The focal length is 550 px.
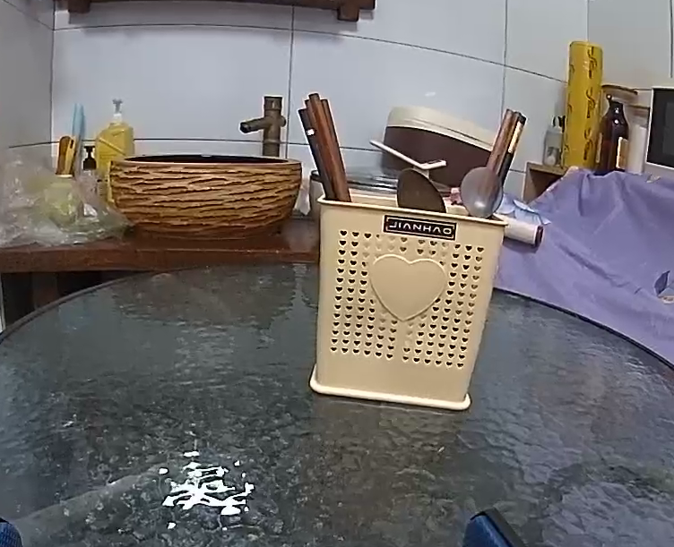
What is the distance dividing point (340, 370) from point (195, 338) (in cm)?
17.4

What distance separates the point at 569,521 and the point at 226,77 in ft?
4.11

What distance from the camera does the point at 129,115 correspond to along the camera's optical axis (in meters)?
1.26

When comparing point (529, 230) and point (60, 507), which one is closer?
point (60, 507)

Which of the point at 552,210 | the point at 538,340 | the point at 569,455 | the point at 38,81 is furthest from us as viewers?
the point at 552,210

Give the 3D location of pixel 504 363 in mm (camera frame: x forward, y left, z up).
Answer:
(558, -178, -89)

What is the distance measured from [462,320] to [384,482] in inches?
5.73

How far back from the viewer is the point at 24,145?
1.02m

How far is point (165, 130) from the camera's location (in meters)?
1.29

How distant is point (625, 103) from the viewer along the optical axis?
48.30 inches

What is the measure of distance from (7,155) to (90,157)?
0.870 ft

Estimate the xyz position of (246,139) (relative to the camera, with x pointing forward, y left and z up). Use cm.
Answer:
(134.3, 21.8, 34.1)

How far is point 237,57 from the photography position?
1287mm

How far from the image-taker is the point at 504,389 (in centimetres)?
48.9

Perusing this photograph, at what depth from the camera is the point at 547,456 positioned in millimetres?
382

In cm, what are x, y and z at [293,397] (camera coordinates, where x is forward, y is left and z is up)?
(43.3, 3.4, -10.0)

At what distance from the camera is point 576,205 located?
1236 millimetres

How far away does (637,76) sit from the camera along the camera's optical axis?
1277mm

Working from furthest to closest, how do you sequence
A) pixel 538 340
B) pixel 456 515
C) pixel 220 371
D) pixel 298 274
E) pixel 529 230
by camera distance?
pixel 529 230
pixel 298 274
pixel 538 340
pixel 220 371
pixel 456 515

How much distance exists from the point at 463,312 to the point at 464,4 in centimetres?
126.7

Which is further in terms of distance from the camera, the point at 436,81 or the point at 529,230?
the point at 436,81

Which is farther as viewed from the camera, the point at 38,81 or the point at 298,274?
the point at 38,81

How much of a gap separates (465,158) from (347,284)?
901 mm
